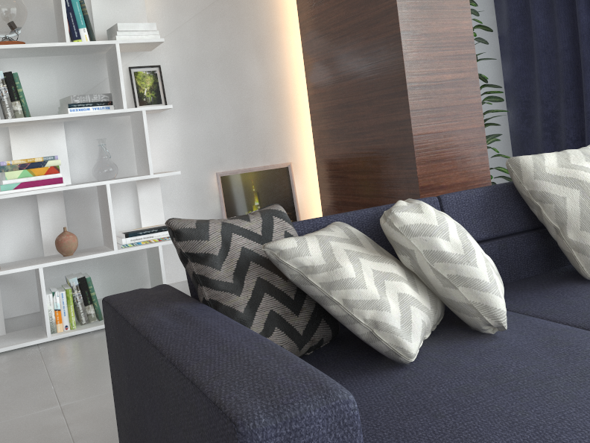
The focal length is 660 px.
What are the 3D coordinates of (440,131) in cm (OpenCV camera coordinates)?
(72, -44, 322)

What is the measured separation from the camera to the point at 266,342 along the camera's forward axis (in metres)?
1.14

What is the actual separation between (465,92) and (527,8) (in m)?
1.62

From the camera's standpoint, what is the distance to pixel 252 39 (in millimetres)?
3991

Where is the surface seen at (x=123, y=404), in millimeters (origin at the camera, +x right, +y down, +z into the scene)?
(-408, 430, 1635)

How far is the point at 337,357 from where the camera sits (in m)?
1.60

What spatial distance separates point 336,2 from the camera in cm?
356

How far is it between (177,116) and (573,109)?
255 centimetres

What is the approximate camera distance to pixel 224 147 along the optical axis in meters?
3.96

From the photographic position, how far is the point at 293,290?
5.28 ft

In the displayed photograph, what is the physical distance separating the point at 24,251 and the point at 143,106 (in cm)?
100

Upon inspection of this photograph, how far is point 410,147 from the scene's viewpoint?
10.4 ft

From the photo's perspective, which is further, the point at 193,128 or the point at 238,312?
the point at 193,128

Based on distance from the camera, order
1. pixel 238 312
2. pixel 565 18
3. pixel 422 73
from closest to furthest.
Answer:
pixel 238 312 < pixel 422 73 < pixel 565 18

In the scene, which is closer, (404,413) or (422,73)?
(404,413)

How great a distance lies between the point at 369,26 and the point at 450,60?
45 cm

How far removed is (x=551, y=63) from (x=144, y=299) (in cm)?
366

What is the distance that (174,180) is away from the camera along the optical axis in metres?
3.84

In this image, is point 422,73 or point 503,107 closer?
point 422,73

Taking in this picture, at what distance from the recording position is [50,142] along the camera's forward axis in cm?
350

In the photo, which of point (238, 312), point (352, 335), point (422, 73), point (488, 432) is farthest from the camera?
point (422, 73)

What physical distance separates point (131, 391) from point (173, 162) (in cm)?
246

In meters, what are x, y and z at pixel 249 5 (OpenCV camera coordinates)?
(-0.28, -1.34, 3.97)
